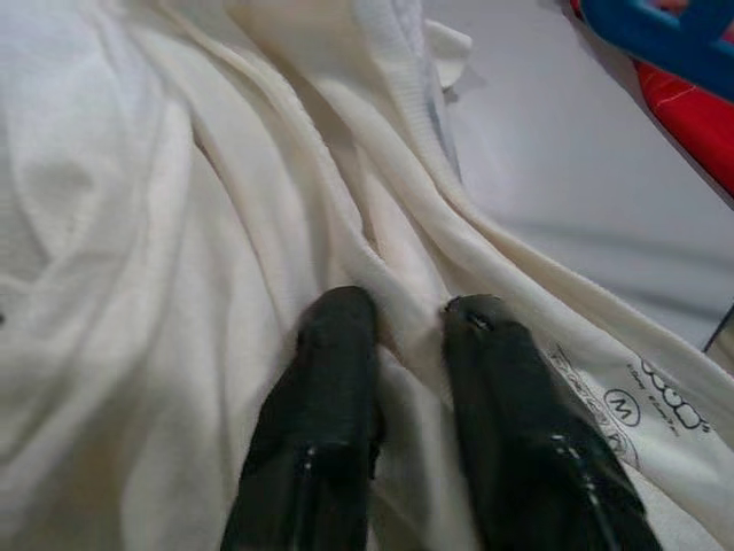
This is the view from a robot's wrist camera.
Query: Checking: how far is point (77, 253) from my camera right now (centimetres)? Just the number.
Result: 8.2
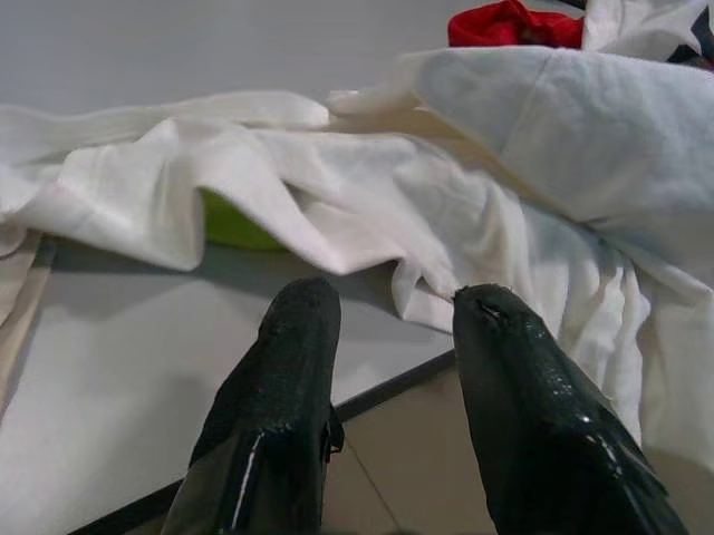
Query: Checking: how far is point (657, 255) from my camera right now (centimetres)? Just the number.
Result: 20.4
